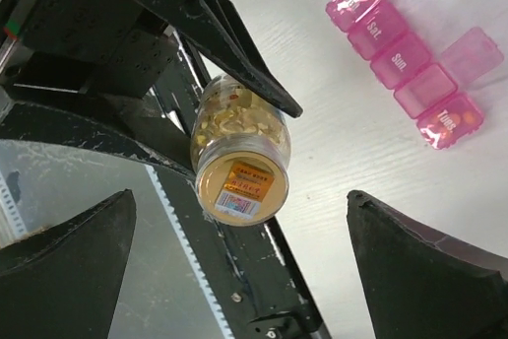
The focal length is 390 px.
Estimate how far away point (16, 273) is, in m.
0.073
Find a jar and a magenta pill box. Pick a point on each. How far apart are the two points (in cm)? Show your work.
Jar: at (241, 143), depth ≈ 15.9 cm
Magenta pill box: at (427, 82), depth ≈ 27.7 cm
Offset in the image plane ≈ 14.2 cm
Depth offset = 27.7 - 15.9 = 11.8 cm
Straight-line distance = √(offset in the image plane² + depth offset²) = √(14.2² + 11.8²) = 18.5 cm
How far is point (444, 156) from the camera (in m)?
0.301
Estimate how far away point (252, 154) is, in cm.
15.3
